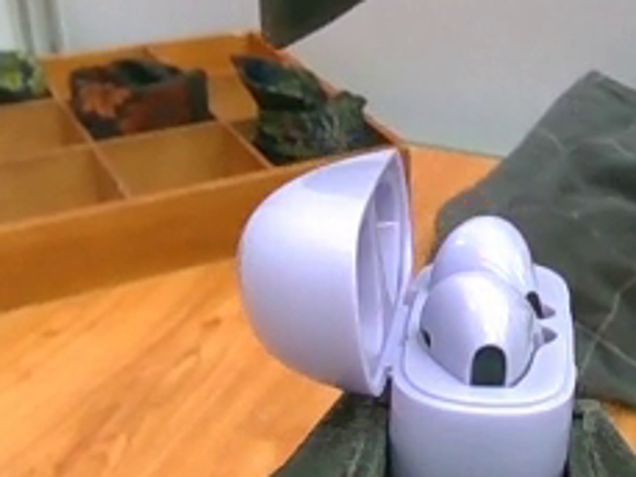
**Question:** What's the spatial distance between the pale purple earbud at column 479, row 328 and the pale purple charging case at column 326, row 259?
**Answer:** 1.8 centimeters

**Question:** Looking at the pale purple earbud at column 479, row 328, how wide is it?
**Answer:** 1.3 centimeters

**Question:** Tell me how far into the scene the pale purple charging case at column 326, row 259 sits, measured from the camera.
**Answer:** 11.5 centimeters

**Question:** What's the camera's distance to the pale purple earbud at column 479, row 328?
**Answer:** 11.6 centimeters

